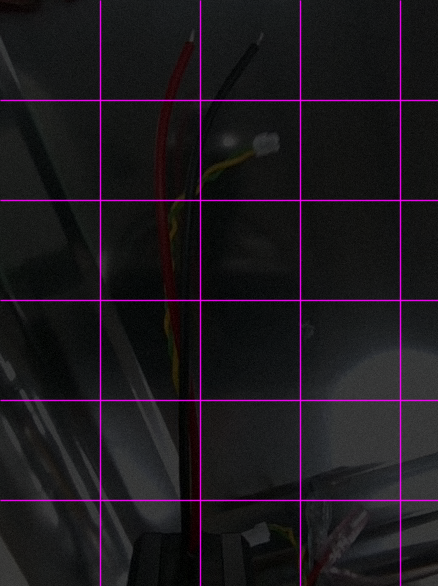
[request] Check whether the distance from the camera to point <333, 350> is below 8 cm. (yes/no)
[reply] No.
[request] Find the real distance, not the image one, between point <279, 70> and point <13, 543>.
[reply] 14.2 cm.
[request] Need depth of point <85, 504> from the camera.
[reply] 14.6 cm.
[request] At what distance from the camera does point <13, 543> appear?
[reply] 12.4 cm.
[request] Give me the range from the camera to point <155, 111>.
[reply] 12.3 cm.
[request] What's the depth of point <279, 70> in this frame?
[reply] 12.1 cm.
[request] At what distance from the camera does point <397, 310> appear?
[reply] 13.8 cm.
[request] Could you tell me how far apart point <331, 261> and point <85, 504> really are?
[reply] 10.5 cm.
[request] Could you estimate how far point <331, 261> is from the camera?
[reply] 13.4 cm.
